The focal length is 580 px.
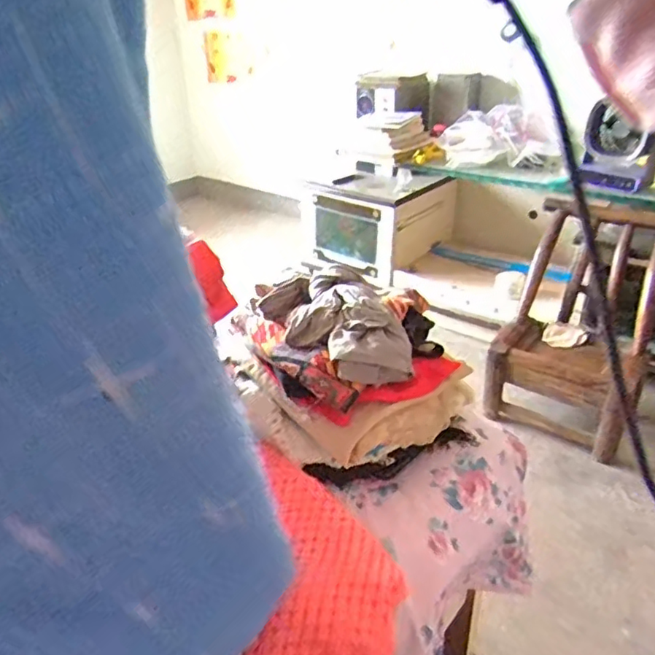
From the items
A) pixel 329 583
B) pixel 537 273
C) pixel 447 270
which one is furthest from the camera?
pixel 447 270

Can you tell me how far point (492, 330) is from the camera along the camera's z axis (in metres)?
1.884

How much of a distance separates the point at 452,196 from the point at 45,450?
266.4cm

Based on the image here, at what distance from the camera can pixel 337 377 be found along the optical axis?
1.944 feet

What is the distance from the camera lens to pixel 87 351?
200 mm

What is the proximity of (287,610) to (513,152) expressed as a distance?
1549 mm

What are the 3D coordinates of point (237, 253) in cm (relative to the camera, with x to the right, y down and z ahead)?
(-37.2, -30.7, 241.4)

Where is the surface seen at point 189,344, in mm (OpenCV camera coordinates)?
(-52, 6, 219)

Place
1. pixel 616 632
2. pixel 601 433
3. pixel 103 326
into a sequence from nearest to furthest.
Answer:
pixel 103 326, pixel 616 632, pixel 601 433

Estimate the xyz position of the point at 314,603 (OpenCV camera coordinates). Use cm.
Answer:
(-1.1, 22.2, 46.9)

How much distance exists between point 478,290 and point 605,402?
0.663 meters

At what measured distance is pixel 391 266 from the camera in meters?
2.036

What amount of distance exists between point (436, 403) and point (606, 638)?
0.745 m

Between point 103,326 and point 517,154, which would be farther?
point 517,154

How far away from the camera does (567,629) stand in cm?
105.2

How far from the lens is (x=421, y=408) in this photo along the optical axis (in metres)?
0.625

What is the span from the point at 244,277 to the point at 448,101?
102.9 centimetres

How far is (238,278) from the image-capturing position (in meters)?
2.386

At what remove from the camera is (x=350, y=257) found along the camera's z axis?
2211 mm

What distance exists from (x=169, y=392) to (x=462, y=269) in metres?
1.972

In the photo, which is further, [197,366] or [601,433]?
[601,433]

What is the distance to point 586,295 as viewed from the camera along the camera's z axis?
5.286 feet

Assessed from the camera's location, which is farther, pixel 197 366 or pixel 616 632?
pixel 616 632
